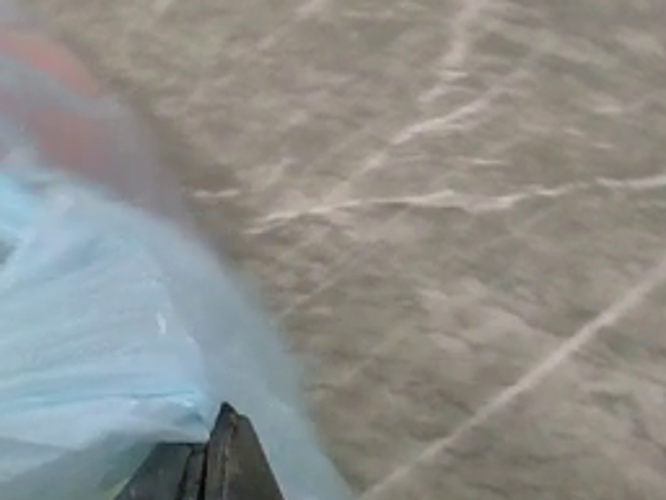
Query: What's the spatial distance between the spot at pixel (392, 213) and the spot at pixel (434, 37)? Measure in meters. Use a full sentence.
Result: The spot at pixel (392, 213) and the spot at pixel (434, 37) sit about 0.086 m from each other.
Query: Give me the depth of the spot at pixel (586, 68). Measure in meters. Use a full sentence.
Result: From where the picture was taken, the spot at pixel (586, 68) is about 0.422 m away.
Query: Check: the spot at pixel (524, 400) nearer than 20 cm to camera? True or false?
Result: False.
